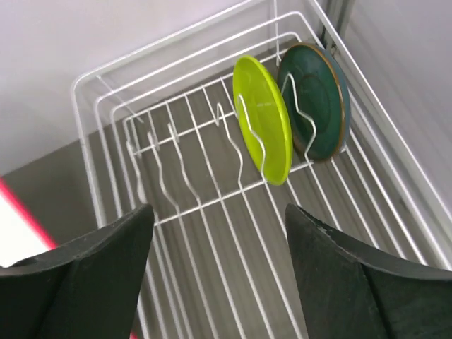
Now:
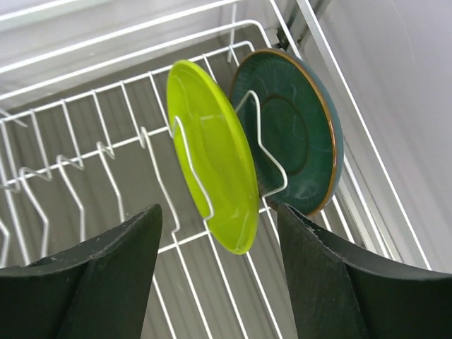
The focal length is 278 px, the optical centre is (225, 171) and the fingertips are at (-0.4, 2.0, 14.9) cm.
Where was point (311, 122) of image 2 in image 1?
[330, 89]
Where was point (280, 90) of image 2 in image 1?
[310, 71]
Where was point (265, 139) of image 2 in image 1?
[303, 107]
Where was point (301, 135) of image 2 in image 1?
[325, 101]
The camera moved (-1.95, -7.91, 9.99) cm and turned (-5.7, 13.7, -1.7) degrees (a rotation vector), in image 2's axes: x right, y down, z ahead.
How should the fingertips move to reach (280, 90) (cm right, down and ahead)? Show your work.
In image 1: (310, 71)
Lens distortion: small
Without the rotation = (310, 71) rotated by (5.7, -13.7, 1.7) degrees = (246, 45)
Disparity in y = 45 - 90 = -45 px
Pixels from centre = 45 - 171 = -126 px
Depth = (focal length * move down - pixels from centre * move ahead) / disparity = (278 * (-7.91) - (-126) * 9.99) / (-45) = (-2198.98 - (-1258.74)) / (-45) = -940.24 / (-45) = 20.9 cm
Right of the camera = (x - centre x) * depth / focal length = (280 - 225) * 20.9 / 278 = 4.1 cm
Down from the camera = (y - centre y) * depth / focal length = (90 - 171) * 20.9 / 278 = -6.1 cm
From the fingertips = (right, down, depth) - fingertips = (4.1, -6.1, 20.9) - (-0.4, 2.0, 14.9) = (4.5, -8.1, 6.0) cm
If I closed now, would that point be between the fingertips? no
